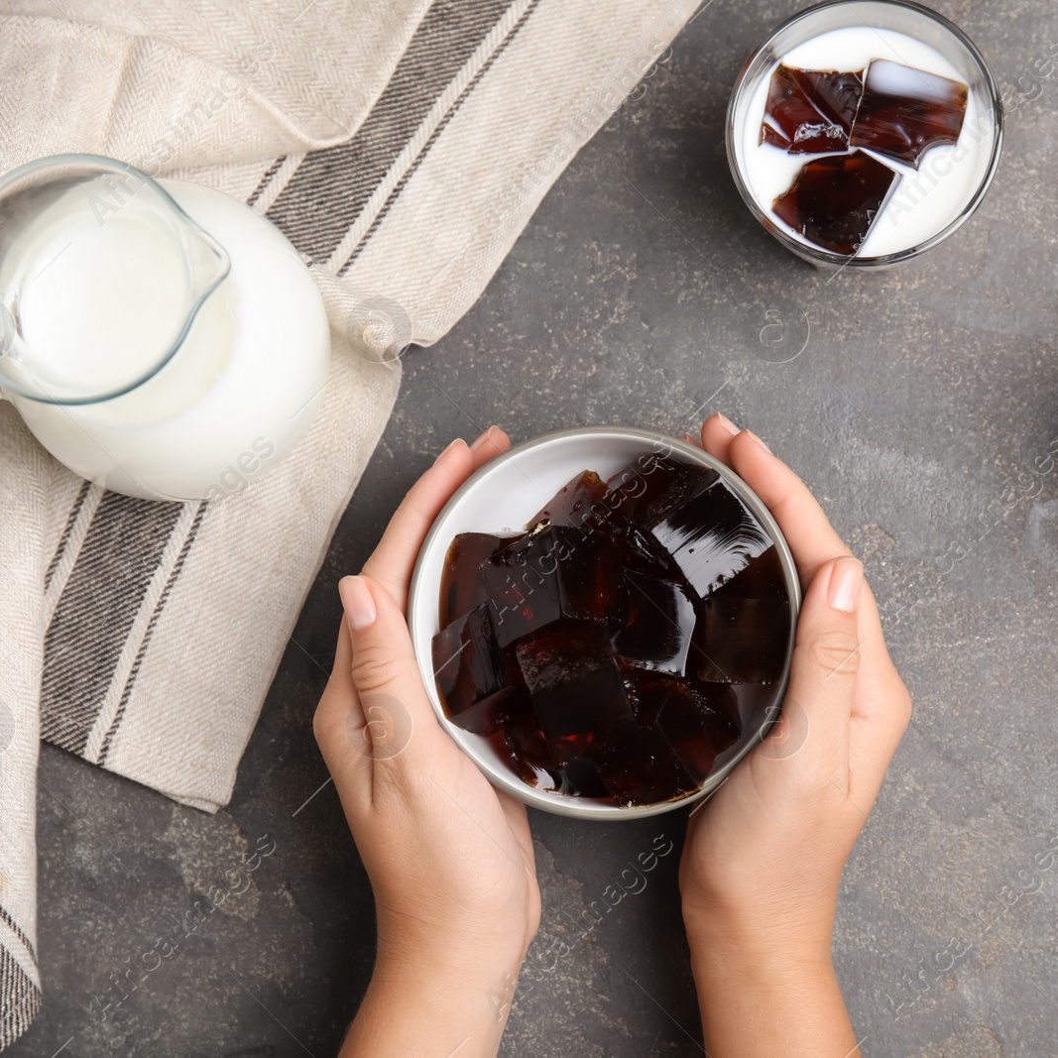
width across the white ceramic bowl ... 12.5 centimeters
